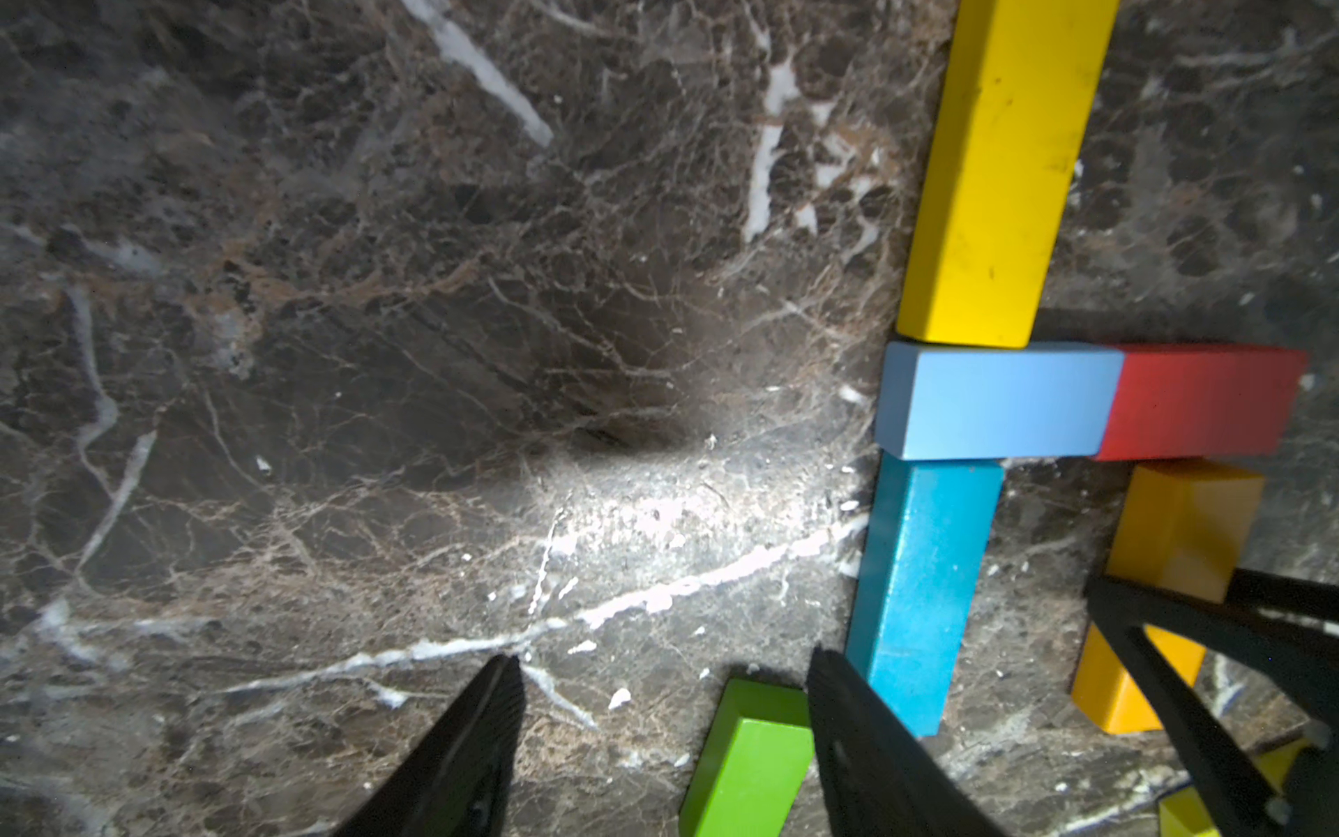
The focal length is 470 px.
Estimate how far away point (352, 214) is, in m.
0.111
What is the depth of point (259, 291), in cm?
11.3
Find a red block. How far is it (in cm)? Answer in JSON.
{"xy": [1204, 401], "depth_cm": 13.2}
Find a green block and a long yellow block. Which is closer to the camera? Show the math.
Green block: at (753, 759), depth ≈ 15.0 cm
Long yellow block: at (1002, 176), depth ≈ 11.1 cm
Depths: 11.1 < 15.0
Closer: long yellow block
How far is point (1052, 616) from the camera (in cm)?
16.7
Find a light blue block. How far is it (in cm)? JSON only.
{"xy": [999, 397], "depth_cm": 12.5}
